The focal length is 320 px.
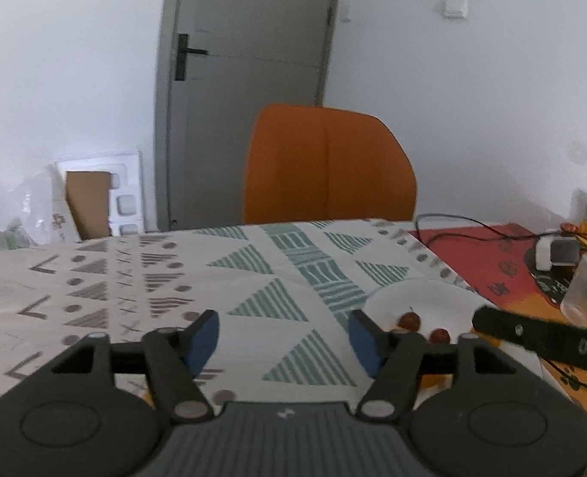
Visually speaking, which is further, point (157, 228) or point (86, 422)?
point (157, 228)

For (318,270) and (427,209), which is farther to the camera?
(427,209)

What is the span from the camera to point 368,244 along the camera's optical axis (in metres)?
0.469

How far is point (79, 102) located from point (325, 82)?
128.5 centimetres

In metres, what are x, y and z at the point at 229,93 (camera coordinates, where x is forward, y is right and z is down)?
(1.444, -0.314, -0.718)

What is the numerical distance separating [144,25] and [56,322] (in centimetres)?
144.3

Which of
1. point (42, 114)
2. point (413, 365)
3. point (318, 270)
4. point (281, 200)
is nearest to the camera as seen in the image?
point (413, 365)

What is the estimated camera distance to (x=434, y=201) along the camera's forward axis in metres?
1.054

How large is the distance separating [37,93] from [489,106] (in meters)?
1.845

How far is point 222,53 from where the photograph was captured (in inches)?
52.13

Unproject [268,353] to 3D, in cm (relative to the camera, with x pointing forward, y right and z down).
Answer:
(26.8, -2.1, 10.2)

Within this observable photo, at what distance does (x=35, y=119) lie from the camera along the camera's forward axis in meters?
1.073

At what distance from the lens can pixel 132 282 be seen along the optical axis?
1.055 feet

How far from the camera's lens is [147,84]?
1.260 metres

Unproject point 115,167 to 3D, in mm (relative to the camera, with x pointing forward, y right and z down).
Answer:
(1366, -875, -350)

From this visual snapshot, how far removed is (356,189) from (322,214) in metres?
0.113

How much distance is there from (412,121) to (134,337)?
1.163 m

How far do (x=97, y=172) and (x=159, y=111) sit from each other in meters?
0.427

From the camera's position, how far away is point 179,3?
1106 millimetres

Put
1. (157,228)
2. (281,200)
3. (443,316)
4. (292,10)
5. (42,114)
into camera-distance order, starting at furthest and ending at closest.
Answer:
1. (157,228)
2. (292,10)
3. (42,114)
4. (281,200)
5. (443,316)

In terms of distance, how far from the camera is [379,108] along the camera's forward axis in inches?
49.27

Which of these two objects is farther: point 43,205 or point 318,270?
point 43,205

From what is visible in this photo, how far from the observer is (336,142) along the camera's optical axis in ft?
2.535
